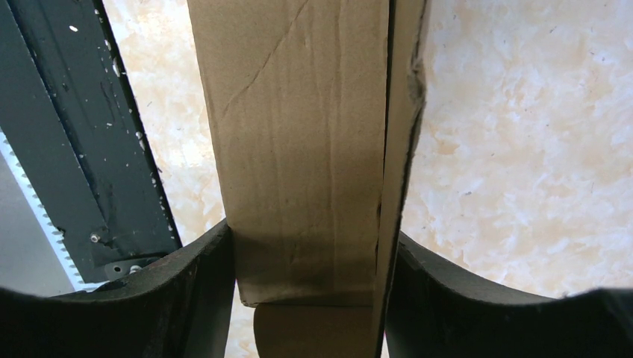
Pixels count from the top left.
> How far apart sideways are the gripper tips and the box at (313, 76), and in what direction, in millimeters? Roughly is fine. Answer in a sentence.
The sideways correction needed to align the end effector with the box is 3 millimetres to the right.
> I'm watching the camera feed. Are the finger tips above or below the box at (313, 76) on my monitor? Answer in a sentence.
In the photo, the finger tips are below the box at (313, 76).
